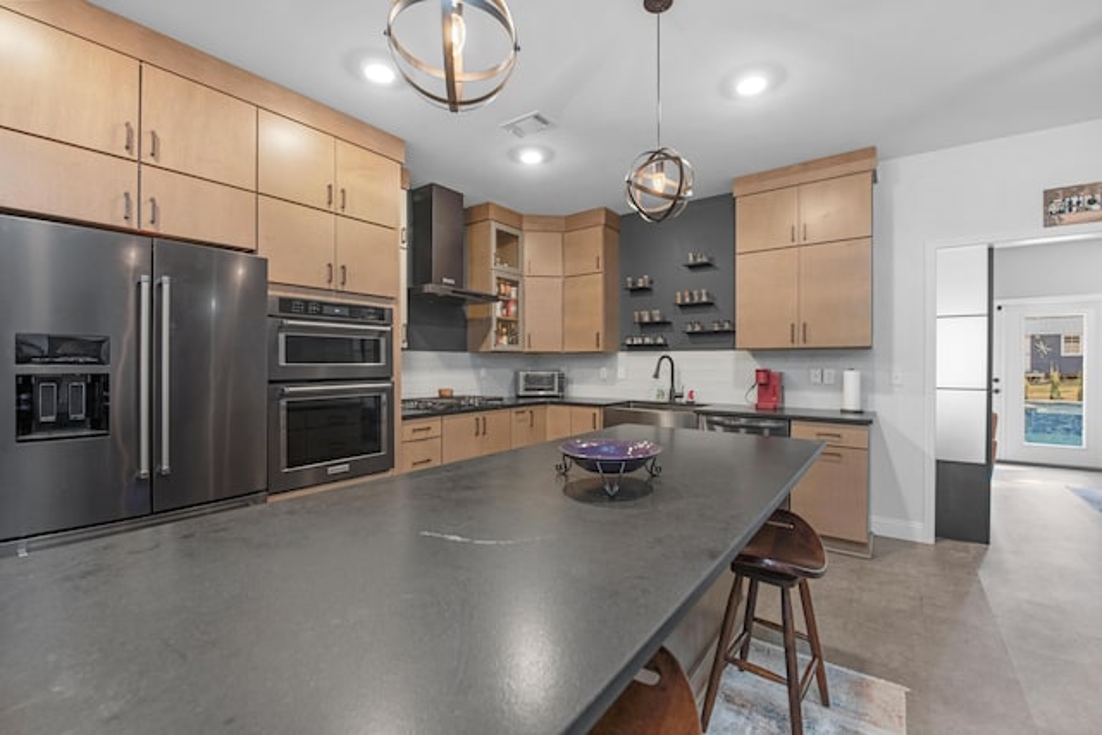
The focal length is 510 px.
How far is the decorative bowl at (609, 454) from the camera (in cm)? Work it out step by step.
Endpoints: (561, 455), (657, 457)
True size ≈ 26.0 cm
Size in pixels = √((657 − 561)² + (457 − 455)²) = 96 px
Depth = focal length × true size / size in pixels = 510 × 26.0 / 96 = 138.1 cm
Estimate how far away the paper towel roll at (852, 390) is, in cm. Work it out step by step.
Endpoints: (851, 368), (851, 412)
True size ≈ 31.1 cm
Size in pixels = 412 − 368 = 44 px
Depth = focal length × true size / size in pixels = 510 × 31.1 / 44 = 360.5 cm
